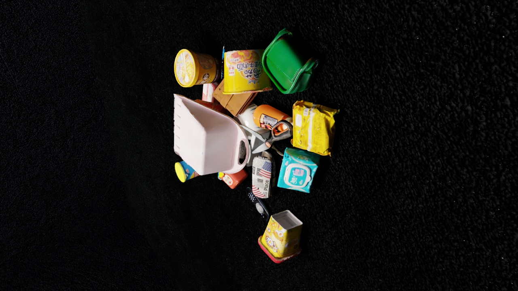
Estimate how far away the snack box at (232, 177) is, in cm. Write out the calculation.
Opposite edges: (218, 178), (247, 174)
Physical size ≈ 10.6 cm
Size in the image = √((247 − 218)² + (178 − 174)²) = 29 px
Focal length ≈ 370 px
Depth = focal length × physical size / size in the image = 370 × 10.6 / 29 = 135.2 cm
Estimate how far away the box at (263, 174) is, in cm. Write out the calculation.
Opposite edges: (262, 151), (262, 198)
Physical size ≈ 14.6 cm
Size in the image = 198 − 151 = 47 px
Depth = focal length × physical size / size in the image = 370 × 14.6 / 47 = 114.9 cm
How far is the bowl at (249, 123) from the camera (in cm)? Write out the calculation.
Opposite edges: (245, 109), (260, 134)
Physical size ≈ 8.9 cm
Size in the image = √((260 − 245)² + (134 − 109)²) = 29 px
Depth = focal length × physical size / size in the image = 370 × 8.9 / 29 = 113.6 cm
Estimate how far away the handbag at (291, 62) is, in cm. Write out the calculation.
Opposite edges: (269, 44), (309, 85)
Physical size ≈ 13.7 cm
Size in the image = √((309 − 269)² + (85 − 44)²) = 57 px
Depth = focal length × physical size / size in the image = 370 × 13.7 / 57 = 88.9 cm
